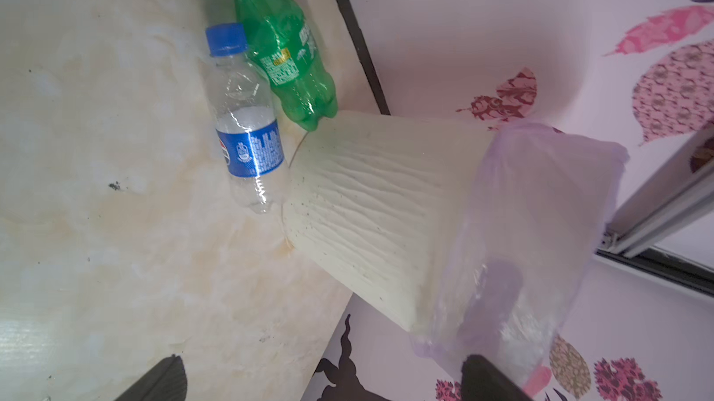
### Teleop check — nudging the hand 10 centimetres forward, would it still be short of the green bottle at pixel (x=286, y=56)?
yes

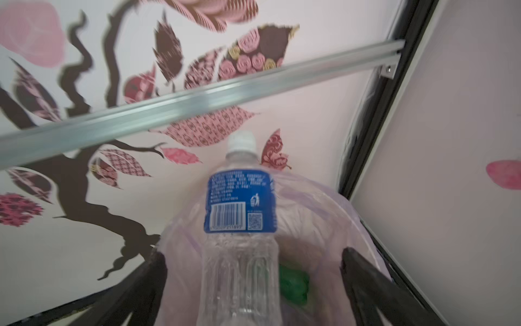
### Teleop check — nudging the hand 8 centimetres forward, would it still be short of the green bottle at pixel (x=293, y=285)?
yes

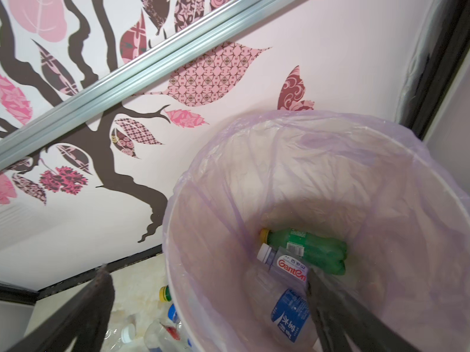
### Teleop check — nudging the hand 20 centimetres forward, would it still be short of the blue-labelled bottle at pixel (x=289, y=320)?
no

